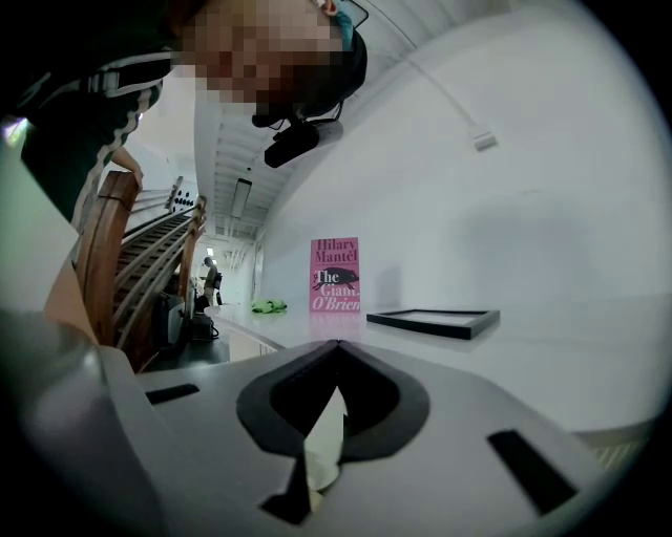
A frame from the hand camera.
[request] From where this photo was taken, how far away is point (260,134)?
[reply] Depth: 139.7 cm.
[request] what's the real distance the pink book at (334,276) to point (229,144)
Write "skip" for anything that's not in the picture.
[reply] Best guess: 222.4 cm.
